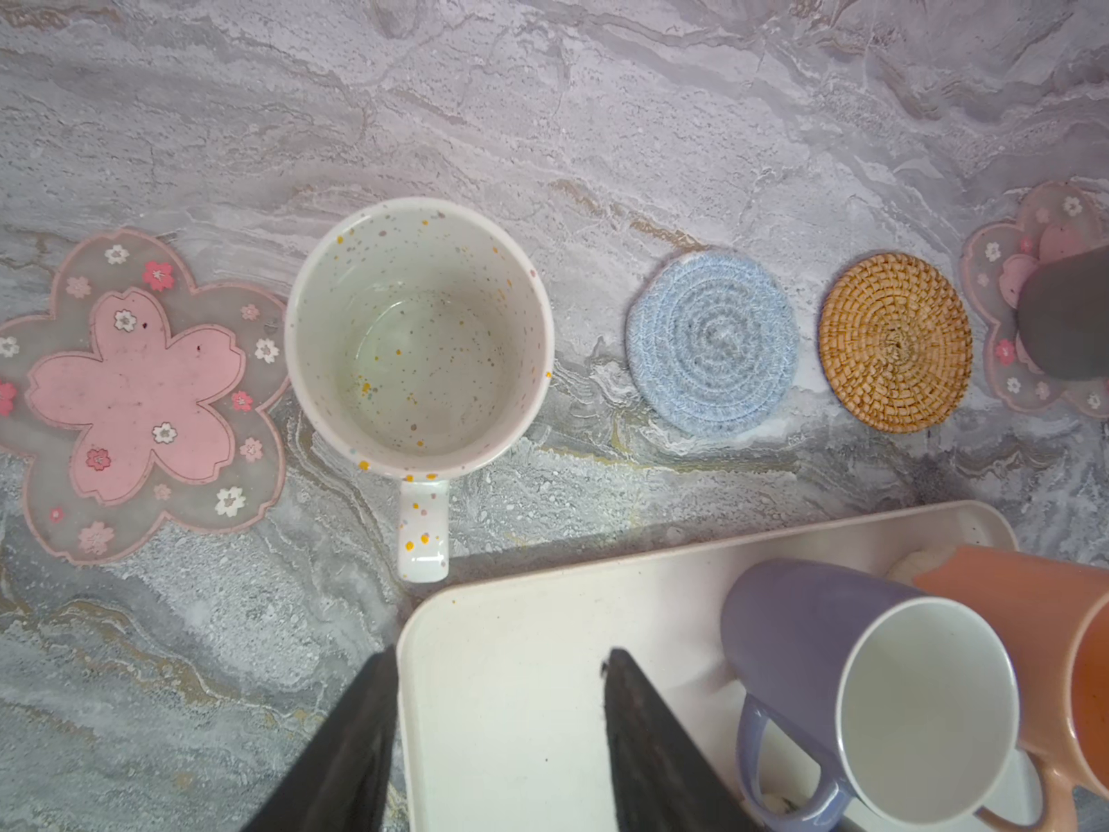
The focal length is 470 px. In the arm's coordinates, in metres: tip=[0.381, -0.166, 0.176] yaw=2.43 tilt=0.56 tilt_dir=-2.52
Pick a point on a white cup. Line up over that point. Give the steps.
White cup: pixel (417, 340)
Where the gripper would land: (452, 532)
Offset right in the picture ≈ -0.020 m
Offset up in the picture ≈ 0.095 m
Picture right, in the arm's axes = (cos(yaw), sin(yaw)) = (cos(2.43), sin(2.43)) = (-0.757, 0.653)
Picture up, in the arm's axes = (-sin(yaw), cos(yaw)) = (-0.653, -0.757)
Move = offset right * picture right + offset up * picture up = -0.020 * (-0.757, 0.653) + 0.095 * (-0.653, -0.757) = (-0.047, -0.085) m
Target = tip + move = (0.381, -0.166) + (-0.047, -0.085) = (0.334, -0.251) m
Length of the move = sqrt((-0.047)^2 + (-0.085)^2) = 0.097 m
Lined up already (within 0.02 m)? 0.097 >= 0.02, so no
